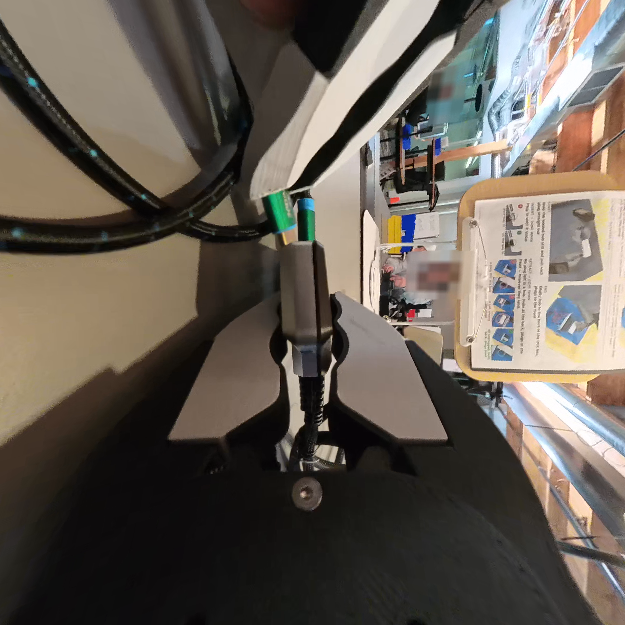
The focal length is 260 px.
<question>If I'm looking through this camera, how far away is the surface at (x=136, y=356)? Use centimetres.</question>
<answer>Around 8 centimetres.</answer>
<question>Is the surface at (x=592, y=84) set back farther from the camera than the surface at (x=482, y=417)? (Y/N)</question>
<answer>Y.</answer>
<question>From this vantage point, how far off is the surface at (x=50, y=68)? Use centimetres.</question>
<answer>Around 6 centimetres.</answer>
